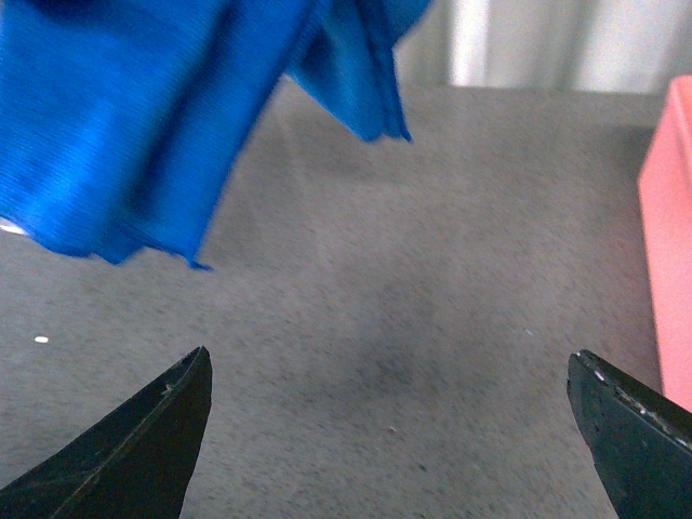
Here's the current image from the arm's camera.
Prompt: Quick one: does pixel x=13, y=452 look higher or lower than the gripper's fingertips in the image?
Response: Lower

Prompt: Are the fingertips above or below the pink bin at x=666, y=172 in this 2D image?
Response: Below

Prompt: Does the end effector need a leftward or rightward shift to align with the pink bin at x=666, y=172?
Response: Right

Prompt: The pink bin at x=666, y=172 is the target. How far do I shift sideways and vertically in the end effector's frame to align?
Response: Right by 25.2 cm / down by 3.9 cm

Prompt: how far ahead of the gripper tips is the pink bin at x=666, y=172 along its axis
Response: 26.3 cm

